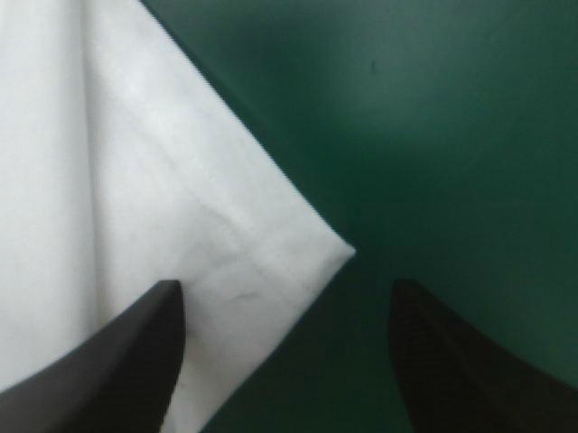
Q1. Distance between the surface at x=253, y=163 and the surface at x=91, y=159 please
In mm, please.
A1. 47 millimeters

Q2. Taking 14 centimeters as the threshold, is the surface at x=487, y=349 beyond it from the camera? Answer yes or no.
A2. No

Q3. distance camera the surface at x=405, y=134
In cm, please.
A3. 12.8 centimeters

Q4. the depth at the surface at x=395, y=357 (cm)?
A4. 11.4 centimeters

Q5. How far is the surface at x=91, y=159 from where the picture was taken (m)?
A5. 0.129 meters

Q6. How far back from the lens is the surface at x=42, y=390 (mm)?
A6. 69 millimeters

